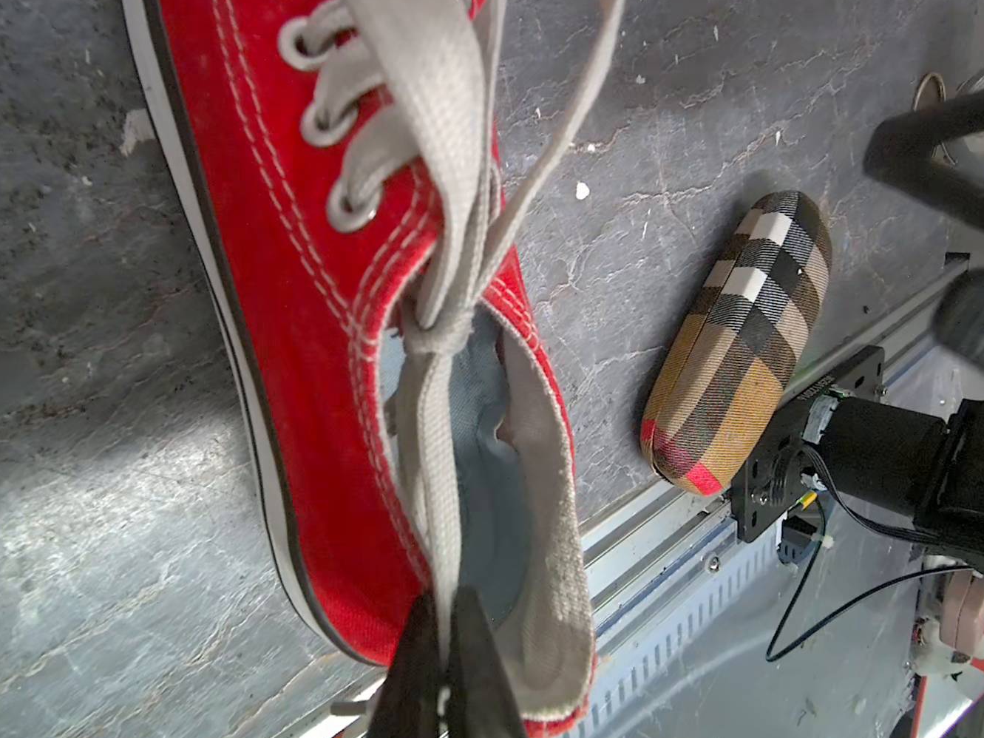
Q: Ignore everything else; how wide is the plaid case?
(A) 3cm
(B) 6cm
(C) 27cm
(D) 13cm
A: (B) 6cm
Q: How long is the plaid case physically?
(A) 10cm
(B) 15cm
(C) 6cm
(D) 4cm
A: (B) 15cm
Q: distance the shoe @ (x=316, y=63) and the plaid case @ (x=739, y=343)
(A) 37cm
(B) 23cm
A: (B) 23cm
